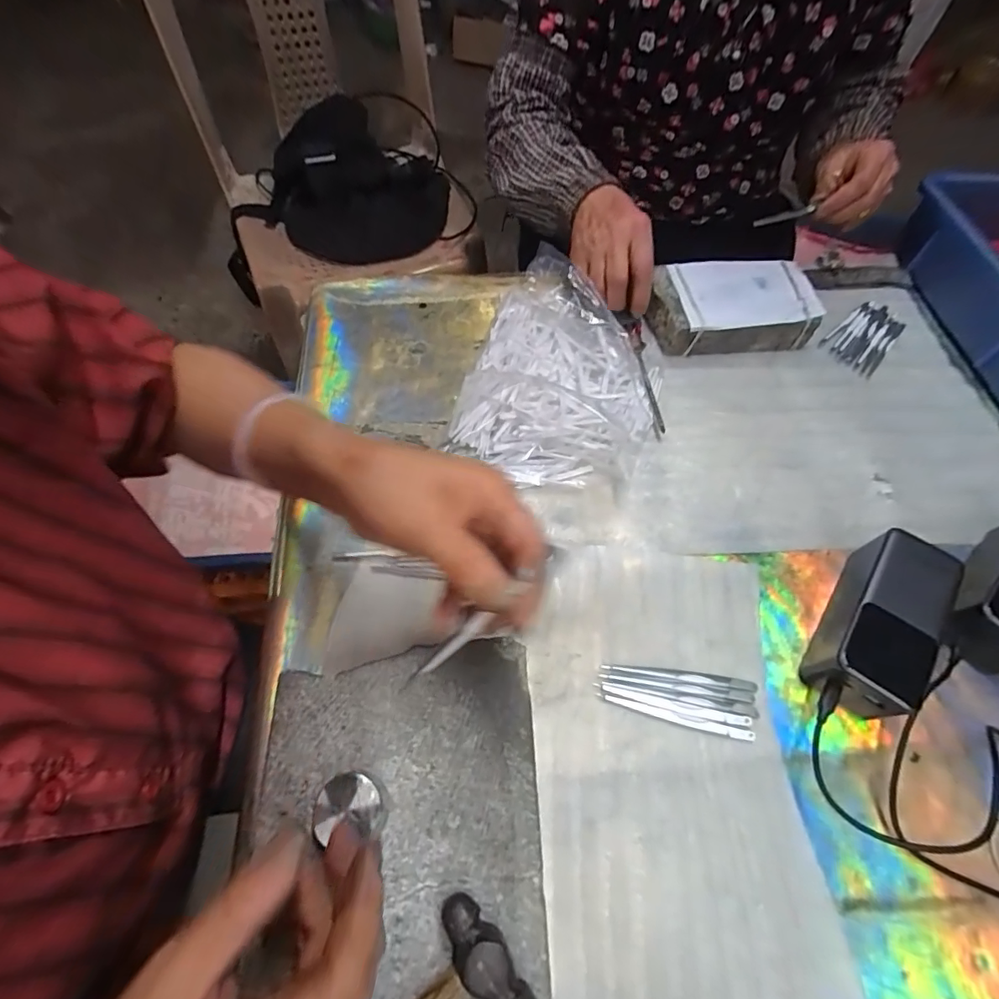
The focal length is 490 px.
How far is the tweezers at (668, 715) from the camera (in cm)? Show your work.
Edges: (601, 694), (755, 739)
Real size parallel to the image plane ≈ 11.3 cm
Size in the image = √((755 − 601)² + (739 − 694)²) = 160 px
Depth = focal length × real size ÷ size in the image = 490 × 11.3 ÷ 160 = 34.6 cm
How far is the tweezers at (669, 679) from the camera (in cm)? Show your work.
Edges: (599, 671), (757, 686)
Real size parallel to the image plane ≈ 11.5 cm
Size in the image = √((757 − 599)² + (686 − 671)²) = 159 px
Depth = focal length × real size ÷ size in the image = 490 × 11.5 ÷ 159 = 35.4 cm
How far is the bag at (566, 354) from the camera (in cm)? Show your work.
Edges: (557, 250), (455, 453)
Real size parallel to the image plane ≈ 21.5 cm
Size in the image = √((557 − 455)² + (453 − 250)²) = 227 px
Depth = focal length × real size ÷ size in the image = 490 × 21.5 ÷ 227 = 46.4 cm
